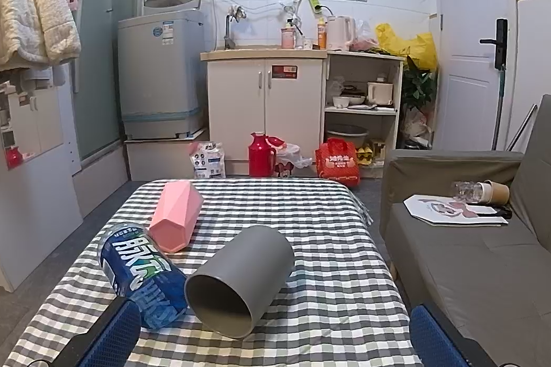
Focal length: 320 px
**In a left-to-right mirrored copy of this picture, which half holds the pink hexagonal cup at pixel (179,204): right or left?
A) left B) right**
B)

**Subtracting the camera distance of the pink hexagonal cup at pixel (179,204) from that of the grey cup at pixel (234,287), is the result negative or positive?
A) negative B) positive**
A)

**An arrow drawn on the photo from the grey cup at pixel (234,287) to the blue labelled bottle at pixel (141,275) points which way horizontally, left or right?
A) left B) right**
A)

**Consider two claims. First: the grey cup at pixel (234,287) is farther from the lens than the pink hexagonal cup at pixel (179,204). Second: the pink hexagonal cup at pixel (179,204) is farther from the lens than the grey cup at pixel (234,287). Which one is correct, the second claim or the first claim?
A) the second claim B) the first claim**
A)

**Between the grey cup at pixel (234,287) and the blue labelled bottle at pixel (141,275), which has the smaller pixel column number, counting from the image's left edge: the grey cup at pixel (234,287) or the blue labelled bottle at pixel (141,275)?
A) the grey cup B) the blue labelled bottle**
B)

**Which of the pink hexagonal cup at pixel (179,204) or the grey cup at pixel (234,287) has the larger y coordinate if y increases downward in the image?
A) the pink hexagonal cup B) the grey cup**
B)

